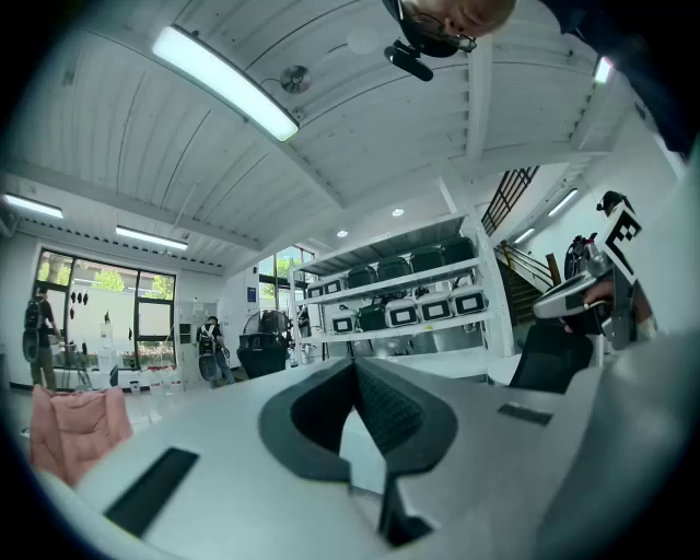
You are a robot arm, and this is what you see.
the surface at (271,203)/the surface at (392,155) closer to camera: The surface at (392,155)
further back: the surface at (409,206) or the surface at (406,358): The surface at (409,206)
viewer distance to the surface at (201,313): 9.5ft
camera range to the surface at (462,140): 4.7ft
